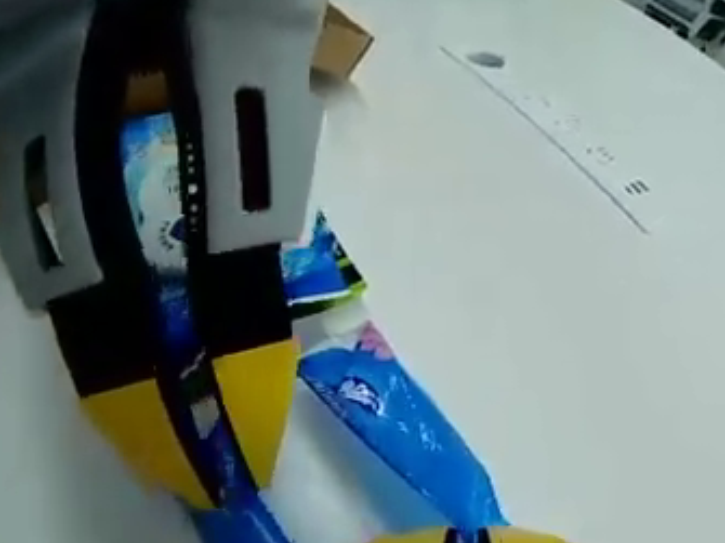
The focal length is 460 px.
Prompt: Distance of the point at x=565, y=29 from camera < 130cm?
Response: yes

Prompt: Pick the nearer of the point at x=165, y=541 and the point at x=570, y=57.
Response: the point at x=165, y=541

Prompt: How much distance lies between the point at x=565, y=29 and the point at x=568, y=197, point to point in centimeters?
Response: 40.5cm

Prompt: Estimate the distance that separates the point at x=626, y=412 and the point at x=674, y=91. I need it in centimeters.
Response: 48.2cm

